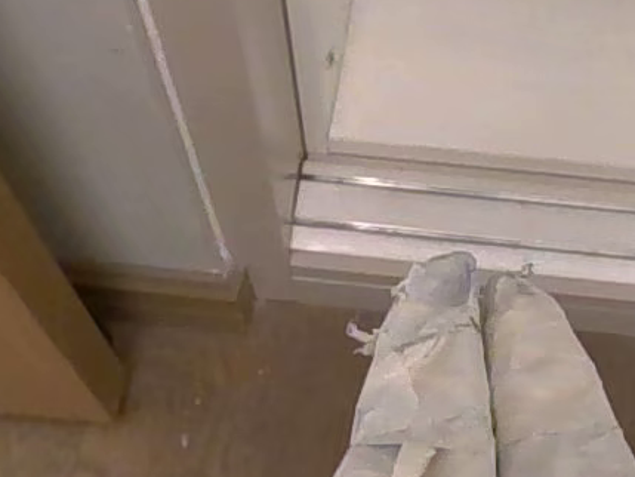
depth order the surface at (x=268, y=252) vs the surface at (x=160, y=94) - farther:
The surface at (x=268, y=252)
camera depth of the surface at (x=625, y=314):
766mm
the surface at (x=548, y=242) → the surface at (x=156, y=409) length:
344mm
